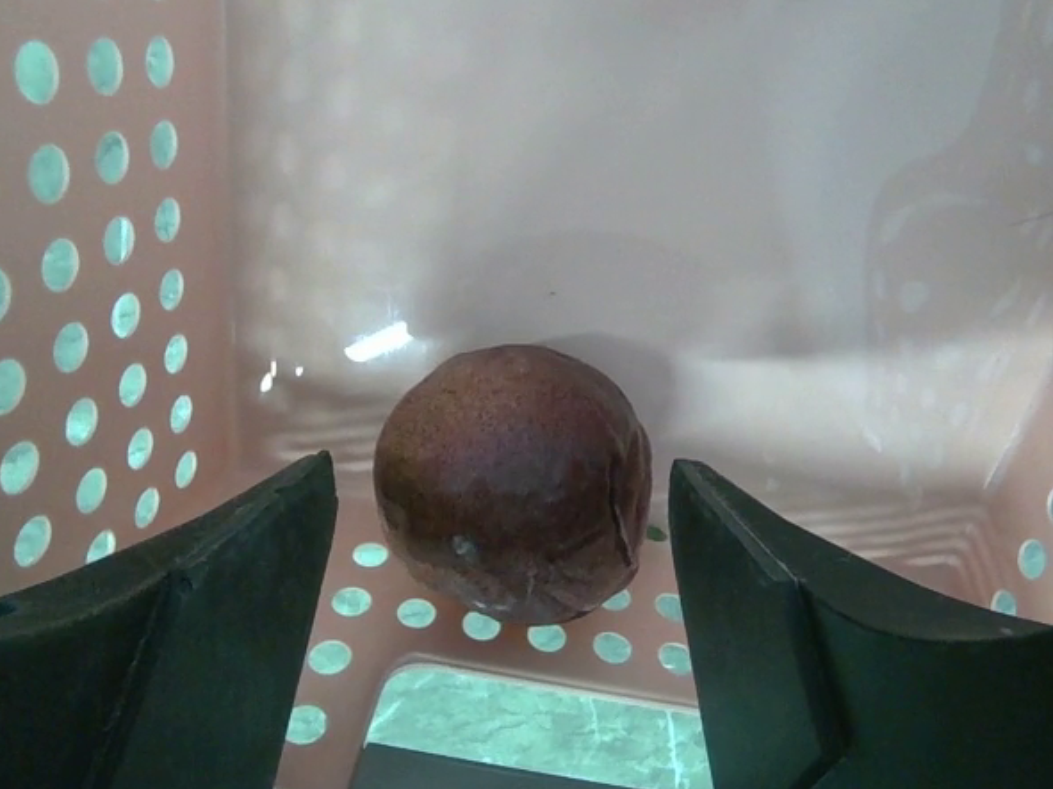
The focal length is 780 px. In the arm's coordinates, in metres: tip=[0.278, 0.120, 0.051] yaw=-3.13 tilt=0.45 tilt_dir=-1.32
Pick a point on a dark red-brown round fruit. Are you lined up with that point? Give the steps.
Dark red-brown round fruit: pixel (510, 469)
Going straight down, the gripper lands at: (502, 474)
Gap right in the picture: about 0.002 m
Gap up in the picture: about 0.003 m
Picture right, in the arm's axes = (cos(yaw), sin(yaw)) = (cos(-3.13), sin(-3.13)) = (-1.000, -0.012)
Picture up, in the arm's axes = (-sin(yaw), cos(yaw)) = (0.012, -1.000)
Move = gap right * picture right + gap up * picture up = 0.002 * (-1.000, -0.012) + 0.003 * (0.012, -1.000) = (-0.002, -0.003) m
Goal = tip + move = (0.278, 0.120) + (-0.002, -0.003) = (0.276, 0.117) m
Length of the move = sqrt((-0.002)^2 + (-0.003)^2) = 0.004 m
Lined up (within 0.02 m)? 0.004 < 0.02, so yes
